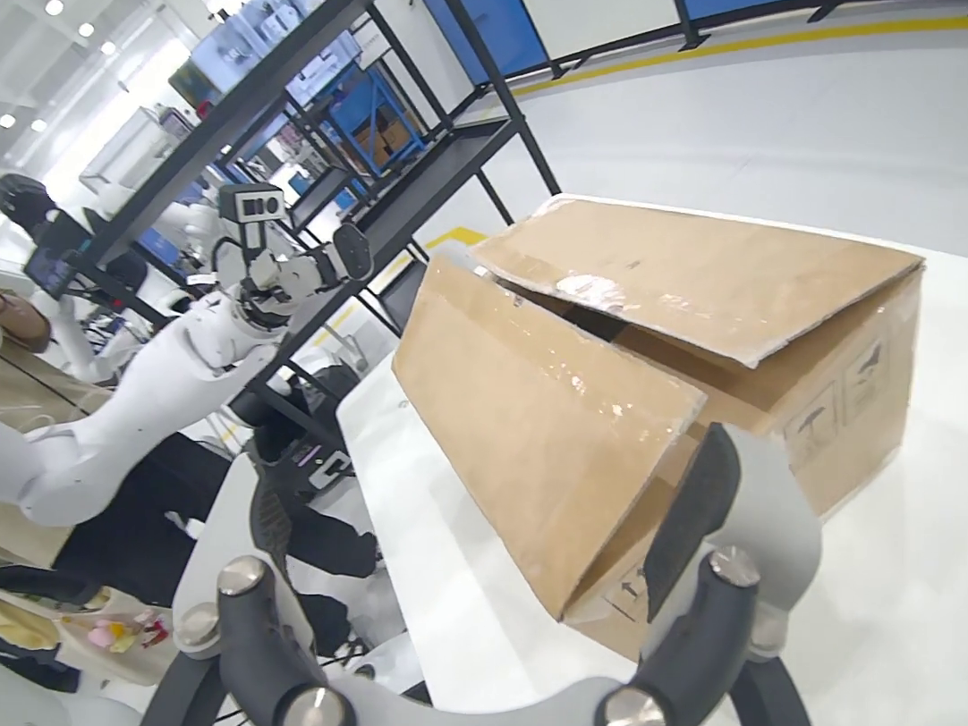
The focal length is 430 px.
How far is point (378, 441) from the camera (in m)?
0.68
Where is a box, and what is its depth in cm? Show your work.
Position in the image: (570, 377)
Endpoints: (477, 501), (832, 236)
Apparent size = sqrt((832 - 477)**2 + (501 - 236)**2) = 443 px
Real size ~ 23.7 cm
Depth = focal length * real size / apparent size = 430 * 23.7 / 443 = 23.0 cm
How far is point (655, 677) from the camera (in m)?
0.06
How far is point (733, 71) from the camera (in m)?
1.86
